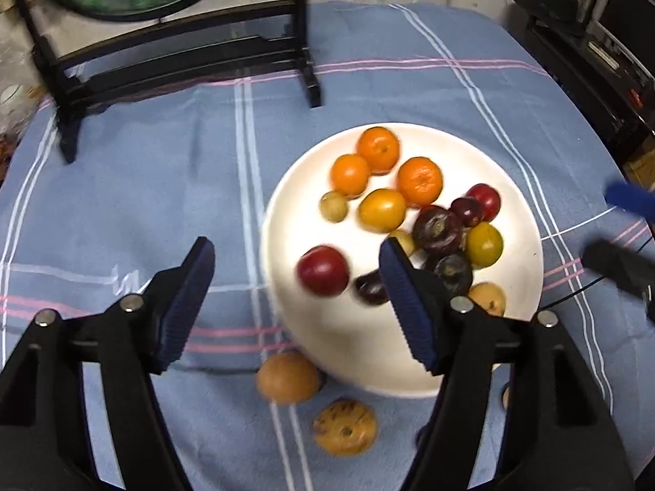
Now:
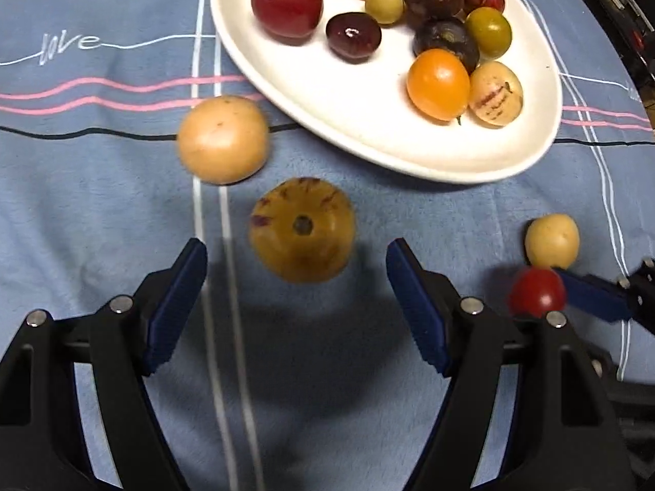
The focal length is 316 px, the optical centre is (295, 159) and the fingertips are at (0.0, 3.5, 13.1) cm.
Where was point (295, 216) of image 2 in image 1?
[341, 428]
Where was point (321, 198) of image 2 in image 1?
[357, 417]
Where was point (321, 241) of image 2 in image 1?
[357, 439]
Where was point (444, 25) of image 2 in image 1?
[446, 261]
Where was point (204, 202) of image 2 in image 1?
[279, 415]
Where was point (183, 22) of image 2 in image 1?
[239, 272]
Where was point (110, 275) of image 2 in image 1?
[219, 454]
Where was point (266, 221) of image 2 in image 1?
[324, 432]
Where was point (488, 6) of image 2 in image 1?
[485, 221]
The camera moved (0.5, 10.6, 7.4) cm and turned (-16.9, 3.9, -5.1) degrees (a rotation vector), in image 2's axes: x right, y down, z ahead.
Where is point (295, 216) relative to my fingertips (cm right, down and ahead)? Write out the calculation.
In image 1: (341, 428)
Lens distortion: too large to triangulate
Depth by eye ≈ 12.3 cm
Right of the camera = (x - centre x) × depth / focal length = (295 - 295) × 12.3 / 316 = 0.0 cm
Down from the camera = (y - centre y) × depth / focal length = (216 - 159) × 12.3 / 316 = 2.2 cm
Offset = (right, down, depth) - fingertips = (0.0, 2.2, 12.3) - (0.0, 3.5, 13.1) = (0.0, -1.3, -0.8) cm
Would the fingertips close on that exact spot? maybe
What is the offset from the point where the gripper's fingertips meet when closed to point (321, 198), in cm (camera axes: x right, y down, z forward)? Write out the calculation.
In image 1: (357, 417)
Lens distortion: too large to triangulate
Depth by eye ≈ 12.5 cm
Right of the camera = (x - centre x) × depth / focal length = (321 - 295) × 12.5 / 316 = 1.0 cm
Down from the camera = (y - centre y) × depth / focal length = (198 - 159) × 12.5 / 316 = 1.5 cm
Offset = (right, down, depth) - fingertips = (1.0, 1.5, 12.5) - (0.0, 3.5, 13.1) = (1.0, -2.0, -0.6) cm
Would the fingertips close on that exact spot? no
